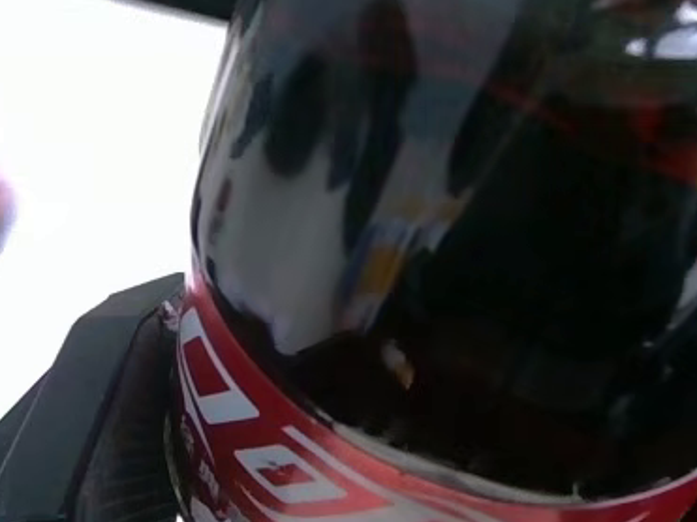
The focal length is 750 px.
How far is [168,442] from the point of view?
0.074 m

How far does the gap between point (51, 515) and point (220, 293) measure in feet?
0.070

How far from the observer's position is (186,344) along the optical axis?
0.217 ft

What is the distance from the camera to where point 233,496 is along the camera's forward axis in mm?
65

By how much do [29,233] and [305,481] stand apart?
0.295m

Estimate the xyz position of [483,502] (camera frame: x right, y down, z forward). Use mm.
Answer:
(10, 18, 56)

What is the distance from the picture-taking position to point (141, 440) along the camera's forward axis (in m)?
0.070

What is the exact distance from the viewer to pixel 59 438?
0.204 feet

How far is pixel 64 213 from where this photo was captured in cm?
33.0

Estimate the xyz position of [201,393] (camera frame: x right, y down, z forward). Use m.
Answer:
(-0.013, 0.011, 0.065)

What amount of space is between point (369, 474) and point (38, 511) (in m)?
0.026

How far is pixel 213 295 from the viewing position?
61mm

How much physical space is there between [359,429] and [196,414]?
1.8cm

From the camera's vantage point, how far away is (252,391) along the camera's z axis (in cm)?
6.0

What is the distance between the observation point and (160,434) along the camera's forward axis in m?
0.074

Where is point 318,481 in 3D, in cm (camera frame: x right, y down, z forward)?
(-0.2, 1.7, 5.9)
